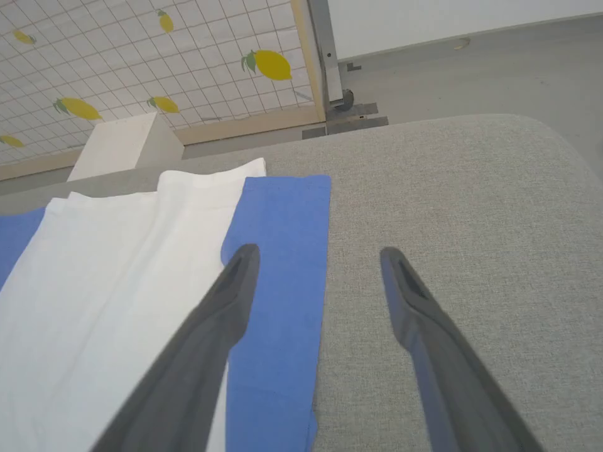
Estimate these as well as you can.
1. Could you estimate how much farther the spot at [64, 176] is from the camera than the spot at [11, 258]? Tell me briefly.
724 mm more distance.
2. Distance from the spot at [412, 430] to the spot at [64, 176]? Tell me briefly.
Best guess: 1343 mm.
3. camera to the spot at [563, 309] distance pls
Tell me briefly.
232 mm or so.
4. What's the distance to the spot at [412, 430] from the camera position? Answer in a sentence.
That's 210 mm.
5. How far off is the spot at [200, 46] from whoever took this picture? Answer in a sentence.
I'd estimate 754 mm.
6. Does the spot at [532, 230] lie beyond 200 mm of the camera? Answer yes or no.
yes
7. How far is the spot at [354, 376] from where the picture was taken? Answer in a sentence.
The depth is 234 mm.
